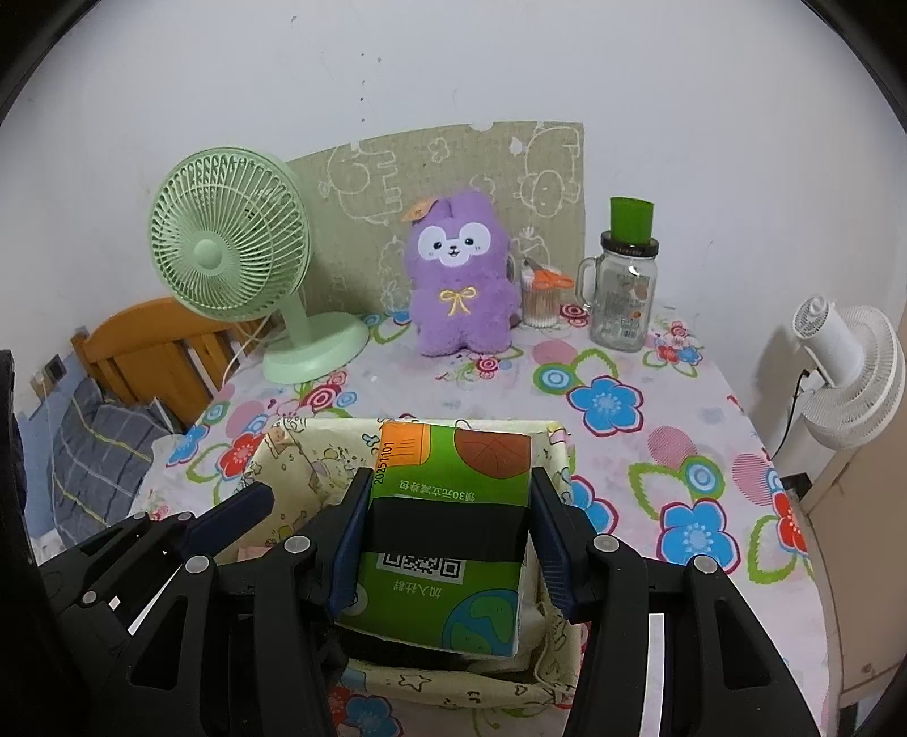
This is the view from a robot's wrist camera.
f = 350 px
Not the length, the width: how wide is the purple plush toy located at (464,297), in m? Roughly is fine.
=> 0.12
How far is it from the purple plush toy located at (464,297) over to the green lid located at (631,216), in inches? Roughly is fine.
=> 9
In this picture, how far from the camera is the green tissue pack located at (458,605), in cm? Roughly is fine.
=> 8
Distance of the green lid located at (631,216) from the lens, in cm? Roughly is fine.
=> 31
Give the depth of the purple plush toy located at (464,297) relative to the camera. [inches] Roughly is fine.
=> 16
